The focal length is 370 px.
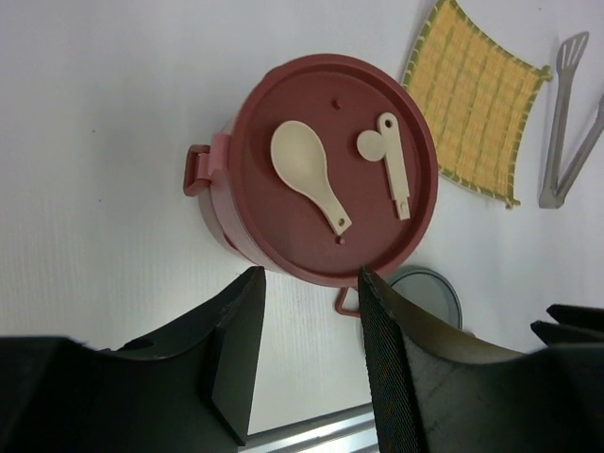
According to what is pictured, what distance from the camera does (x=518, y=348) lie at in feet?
1.75

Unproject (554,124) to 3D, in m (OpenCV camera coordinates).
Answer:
(0.382, -0.159, 0.562)

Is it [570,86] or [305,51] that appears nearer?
[305,51]

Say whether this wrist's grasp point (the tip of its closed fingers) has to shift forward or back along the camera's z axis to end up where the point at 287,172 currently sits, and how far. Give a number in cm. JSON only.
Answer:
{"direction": "forward", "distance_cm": 6.3}

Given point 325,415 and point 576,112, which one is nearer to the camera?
point 325,415

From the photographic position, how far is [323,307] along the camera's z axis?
0.41m

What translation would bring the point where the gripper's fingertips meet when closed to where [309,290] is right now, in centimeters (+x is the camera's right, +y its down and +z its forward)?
(0.1, 4.9, 25.1)

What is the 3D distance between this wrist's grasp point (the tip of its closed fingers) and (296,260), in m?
0.07

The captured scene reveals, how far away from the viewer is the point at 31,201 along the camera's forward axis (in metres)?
0.30

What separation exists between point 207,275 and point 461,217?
0.34 meters

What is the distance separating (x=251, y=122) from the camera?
0.21m

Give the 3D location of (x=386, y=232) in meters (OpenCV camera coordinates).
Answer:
(0.054, 0.004, 0.251)

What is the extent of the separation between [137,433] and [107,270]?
310 mm

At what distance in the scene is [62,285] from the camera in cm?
30.9

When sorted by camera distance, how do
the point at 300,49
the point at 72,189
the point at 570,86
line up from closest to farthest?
the point at 72,189
the point at 300,49
the point at 570,86

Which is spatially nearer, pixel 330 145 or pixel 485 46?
pixel 330 145

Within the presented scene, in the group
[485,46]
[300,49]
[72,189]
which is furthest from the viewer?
[485,46]

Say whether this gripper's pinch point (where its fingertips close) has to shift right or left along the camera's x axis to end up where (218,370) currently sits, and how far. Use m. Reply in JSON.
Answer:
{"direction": "left", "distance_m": 0.020}

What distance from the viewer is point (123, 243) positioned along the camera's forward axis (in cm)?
32.8

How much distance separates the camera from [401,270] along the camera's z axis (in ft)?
1.45

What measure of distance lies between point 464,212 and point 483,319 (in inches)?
5.91

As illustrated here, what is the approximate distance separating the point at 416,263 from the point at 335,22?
30.1 cm

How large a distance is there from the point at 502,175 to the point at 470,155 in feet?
0.19

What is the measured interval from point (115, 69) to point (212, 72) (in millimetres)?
87

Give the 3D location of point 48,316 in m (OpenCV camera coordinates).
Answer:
(-0.216, 0.075, 0.305)

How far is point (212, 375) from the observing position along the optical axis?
0.08 metres

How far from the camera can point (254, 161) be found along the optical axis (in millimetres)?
213
